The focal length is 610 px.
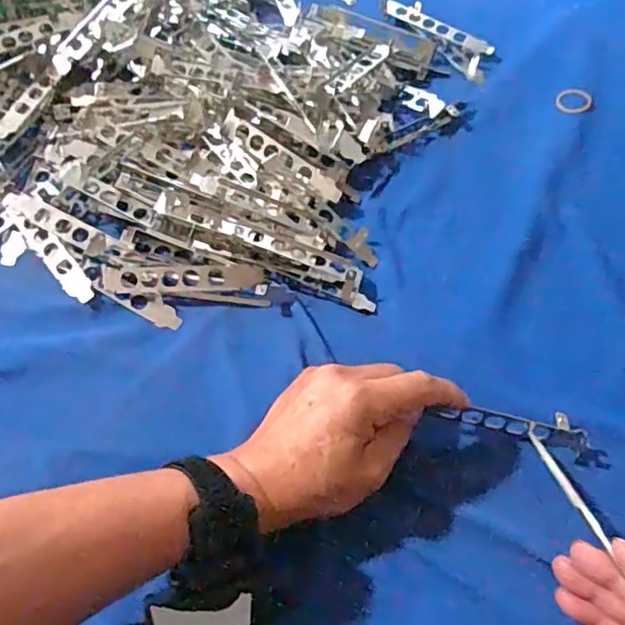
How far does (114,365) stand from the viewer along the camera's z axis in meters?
0.427

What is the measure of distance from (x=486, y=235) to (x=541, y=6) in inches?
13.60

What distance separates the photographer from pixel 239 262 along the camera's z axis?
461 mm

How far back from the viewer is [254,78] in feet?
1.742

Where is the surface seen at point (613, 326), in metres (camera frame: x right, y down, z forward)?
(0.216, 0.010, 0.451)

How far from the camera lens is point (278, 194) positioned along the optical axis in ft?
1.586

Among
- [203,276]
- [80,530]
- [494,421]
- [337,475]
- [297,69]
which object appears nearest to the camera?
[80,530]

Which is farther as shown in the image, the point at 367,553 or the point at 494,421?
the point at 494,421

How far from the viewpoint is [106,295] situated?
0.454 meters

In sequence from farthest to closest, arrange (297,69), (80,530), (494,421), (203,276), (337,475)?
(297,69) > (203,276) > (494,421) > (337,475) > (80,530)

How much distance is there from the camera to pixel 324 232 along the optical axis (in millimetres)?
477

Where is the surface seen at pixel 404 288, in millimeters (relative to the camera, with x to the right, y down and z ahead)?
(69, -18, 467)

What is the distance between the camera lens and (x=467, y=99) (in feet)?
1.884

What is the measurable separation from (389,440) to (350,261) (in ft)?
0.529

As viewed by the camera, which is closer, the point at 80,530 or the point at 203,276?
the point at 80,530

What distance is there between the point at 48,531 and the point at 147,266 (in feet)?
0.782

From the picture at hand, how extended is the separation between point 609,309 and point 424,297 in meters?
0.134

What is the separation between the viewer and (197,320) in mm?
451

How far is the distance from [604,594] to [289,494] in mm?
176

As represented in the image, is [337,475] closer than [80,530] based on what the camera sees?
No

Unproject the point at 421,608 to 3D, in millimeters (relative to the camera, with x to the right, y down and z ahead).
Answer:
(62, 171, 358)

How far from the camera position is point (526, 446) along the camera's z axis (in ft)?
1.312

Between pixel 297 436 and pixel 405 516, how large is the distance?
0.309ft
